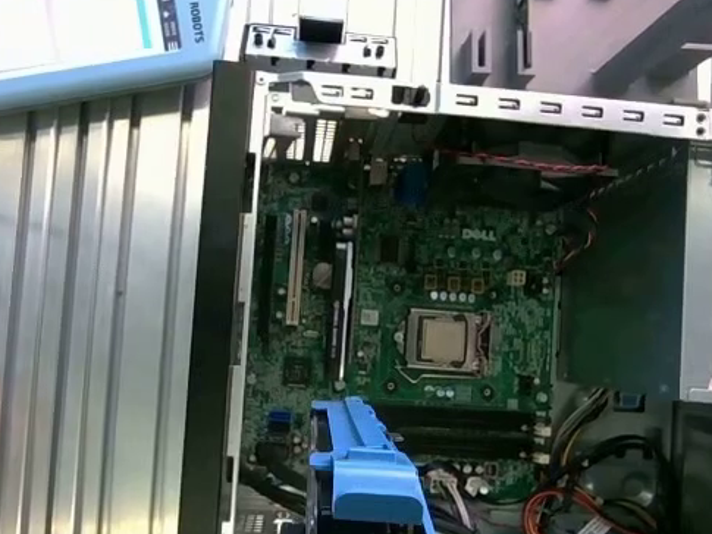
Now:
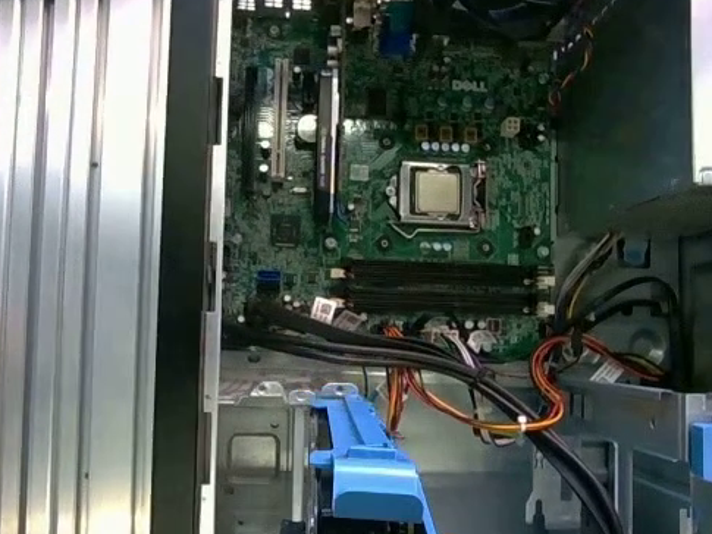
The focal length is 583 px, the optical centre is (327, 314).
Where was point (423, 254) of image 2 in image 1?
[427, 397]
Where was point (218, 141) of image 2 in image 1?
[237, 360]
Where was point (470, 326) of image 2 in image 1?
[468, 471]
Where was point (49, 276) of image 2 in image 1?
[73, 401]
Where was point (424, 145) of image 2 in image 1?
[433, 295]
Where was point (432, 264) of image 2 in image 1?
[435, 409]
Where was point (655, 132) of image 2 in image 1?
[649, 331]
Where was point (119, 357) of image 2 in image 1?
[136, 480]
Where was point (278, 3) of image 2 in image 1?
[298, 156]
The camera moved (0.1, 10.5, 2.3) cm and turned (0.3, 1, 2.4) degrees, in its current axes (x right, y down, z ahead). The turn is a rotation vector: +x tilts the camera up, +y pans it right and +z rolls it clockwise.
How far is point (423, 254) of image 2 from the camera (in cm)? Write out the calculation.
Same point in image 1: (427, 397)
Lens distortion: small
Without the rotation = (427, 397) rotated by (-0.3, -1, -2.4) degrees = (420, 396)
Parallax in y = 396 − 254 = 142 px
Pixels from centre = 396 − 314 = 82 px
Depth = (focal length × move down − pixels from centre × move ahead) ÷ parallax = (583 × 10.5 − 82 × 2.3) ÷ 142 = (6121.5 − 188.6) ÷ 142 = 5932.9 ÷ 142 = 41.8 cm
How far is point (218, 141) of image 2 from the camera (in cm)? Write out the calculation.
Same point in image 1: (237, 360)
Lens distortion: small
Without the rotation = (237, 360) rotated by (-0.3, -1, -2.4) degrees = (229, 367)
Parallax in y = 367 − 141 = 226 px
Pixels from centre = 367 − 314 = 53 px
Depth = (focal length × move down − pixels from centre × move ahead) ÷ parallax = (583 × 10.5 − 53 × 2.3) ÷ 226 = (6121.5 − 121.9) ÷ 226 = 5999.6 ÷ 226 = 26.5 cm
